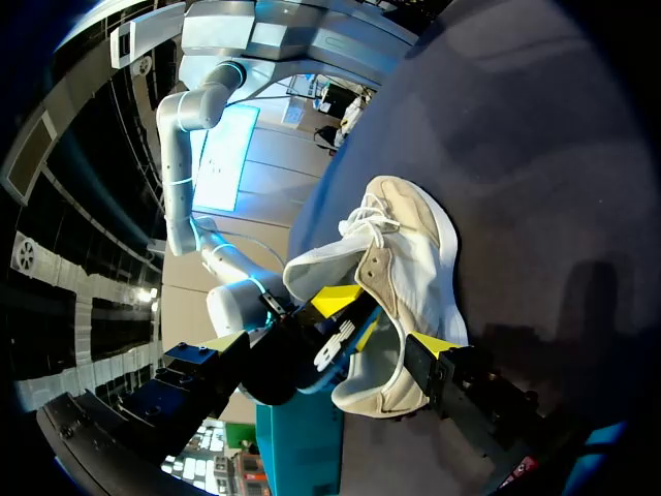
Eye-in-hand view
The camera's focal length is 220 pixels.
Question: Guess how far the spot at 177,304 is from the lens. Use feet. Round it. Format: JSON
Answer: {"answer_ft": 6}

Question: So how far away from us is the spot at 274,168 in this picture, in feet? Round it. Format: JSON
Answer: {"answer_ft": 8}

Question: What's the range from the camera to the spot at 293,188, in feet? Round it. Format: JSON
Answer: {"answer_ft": 8}

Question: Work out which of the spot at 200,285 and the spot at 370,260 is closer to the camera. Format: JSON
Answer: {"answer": "spot at 370,260"}

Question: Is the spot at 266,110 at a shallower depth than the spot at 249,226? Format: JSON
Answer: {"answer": false}

